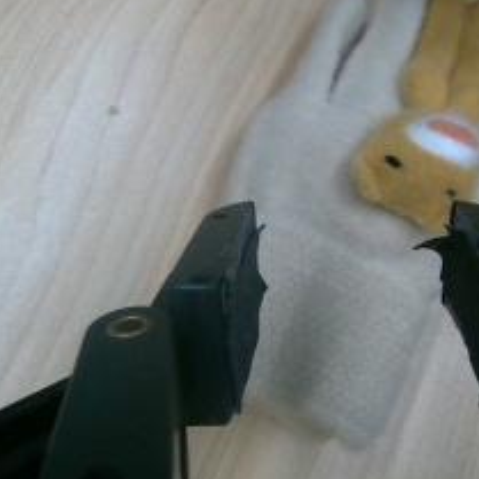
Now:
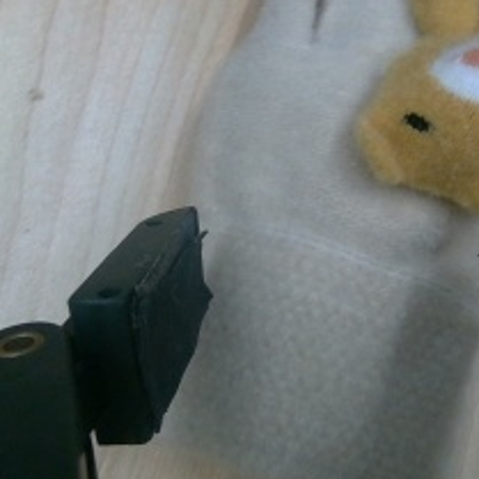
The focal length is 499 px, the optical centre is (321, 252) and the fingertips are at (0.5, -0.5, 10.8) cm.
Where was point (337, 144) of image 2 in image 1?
[337, 171]
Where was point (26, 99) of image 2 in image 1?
[106, 113]
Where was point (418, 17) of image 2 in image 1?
[404, 94]
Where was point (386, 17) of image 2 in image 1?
[381, 91]
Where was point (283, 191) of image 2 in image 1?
[295, 198]
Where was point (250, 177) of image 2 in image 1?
[273, 187]
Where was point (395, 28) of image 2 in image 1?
[387, 100]
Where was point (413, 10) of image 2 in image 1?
[401, 89]
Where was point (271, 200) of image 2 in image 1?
[286, 204]
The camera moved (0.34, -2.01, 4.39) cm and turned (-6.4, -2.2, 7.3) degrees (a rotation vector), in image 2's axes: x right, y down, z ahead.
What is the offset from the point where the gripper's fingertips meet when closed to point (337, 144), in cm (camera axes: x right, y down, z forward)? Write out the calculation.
In image 1: (337, 171)
Lens distortion: small
With the camera's turn undone = (337, 171) rotated by (6.4, 2.2, -7.3) degrees = (342, 110)
Shift in y = 110 − 144 = -34 px
Pixels from centre = 110 − 252 = -142 px
Depth = (focal length × move down − pixels from centre × move ahead) / shift = (499 × (-2.01) − (-142) × 4.39) / (-34) = (-1002.99 − (-623.38)) / (-34) = -379.61 / (-34) = 11.2 cm
Right of the camera = (x − centre x) × depth / focal length = (337 − 321) × 11.2 / 499 = 0.4 cm
Down from the camera = (y − centre y) × depth / focal length = (144 − 252) × 11.2 / 499 = -2.4 cm
Offset = (right, down, depth) − fingertips = (0.4, -2.4, 11.2) − (0.5, -0.5, 10.8) = (-0.1, -1.9, 0.4) cm
Between the fingers? maybe
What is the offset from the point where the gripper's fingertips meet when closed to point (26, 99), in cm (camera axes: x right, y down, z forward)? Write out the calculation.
In image 1: (106, 113)
Lens distortion: small
With the camera's turn undone = (106, 113) rotated by (6.4, 2.2, -7.3) degrees = (102, 82)
Shift in x = 102 − 26 = 76 px
Pixels from centre = 102 − 321 = -219 px
Depth = (focal length × move right − pixels from centre × move ahead) / shift = (499 × 0.34 − (-219) × 4.39) / 76 = (169.66 − (-961.41)) / 76 = 1131.07 / 76 = 14.9 cm
Right of the camera = (x − centre x) × depth / focal length = (26 − 321) × 14.9 / 499 = -8.8 cm
Down from the camera = (y − centre y) × depth / focal length = (99 − 252) × 14.9 / 499 = -4.6 cm
Offset = (right, down, depth) − fingertips = (-8.8, -4.6, 14.9) − (0.5, -0.5, 10.8) = (-9.3, -4.1, 4.1) cm
Between the fingers? no
